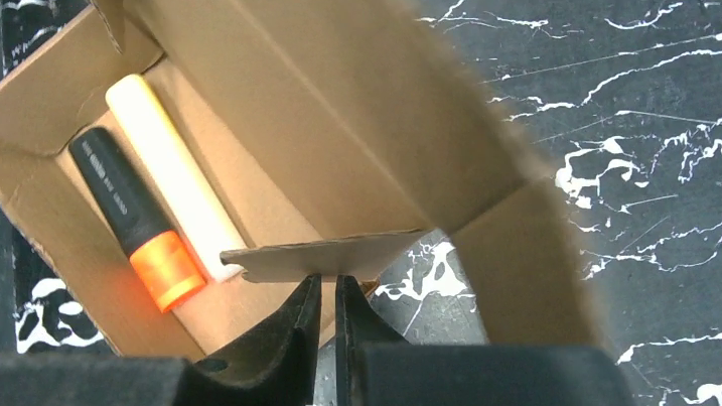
Operator: Suppose the image were accidentally flipped top-to-bottom. On which side of centre would the orange cap seen at (162,263) then be, right or left?
Robot: left
Operator: If this photo were rotated 180 degrees, would the orange cap seen at (162,263) end up right of centre?
Robot: yes
